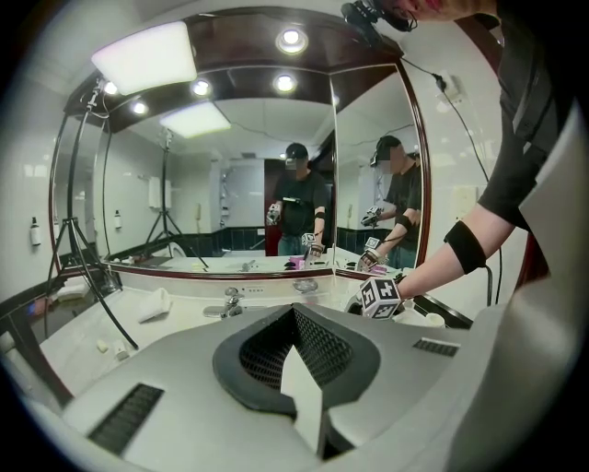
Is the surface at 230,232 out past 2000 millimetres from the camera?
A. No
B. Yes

B

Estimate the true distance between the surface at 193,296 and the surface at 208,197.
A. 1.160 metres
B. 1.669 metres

B

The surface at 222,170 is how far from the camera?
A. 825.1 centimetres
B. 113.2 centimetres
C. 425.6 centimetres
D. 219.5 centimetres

D

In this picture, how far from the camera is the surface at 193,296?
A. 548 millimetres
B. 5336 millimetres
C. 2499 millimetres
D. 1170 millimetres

A

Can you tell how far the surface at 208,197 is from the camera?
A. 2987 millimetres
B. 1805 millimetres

B

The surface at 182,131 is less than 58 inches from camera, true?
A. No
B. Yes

B

